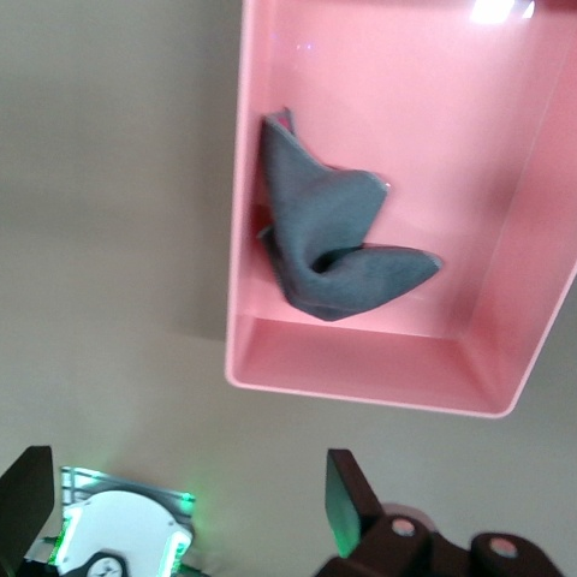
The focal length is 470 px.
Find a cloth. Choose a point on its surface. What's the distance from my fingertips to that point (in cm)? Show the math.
Where the fingertips would meet: at (194, 459), depth ~ 16.4 cm
Cloth: at (331, 245), depth ~ 39.9 cm
Ahead = object depth - fingertip depth = 39.9 - 16.4 = 23.5 cm
Right of the fingertips ~ 10.2 cm
Down from the fingertips ~ -9.8 cm
Straight-line distance = sqrt(ahead**2 + right**2 + down**2) = sqrt(23.5**2 + 10.2**2 + (-9.8)**2) = 27.4 cm
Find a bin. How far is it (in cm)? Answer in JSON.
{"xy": [367, 391], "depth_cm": 40.5}
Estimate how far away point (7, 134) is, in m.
0.433
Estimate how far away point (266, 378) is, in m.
0.416
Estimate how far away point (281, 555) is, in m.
0.688
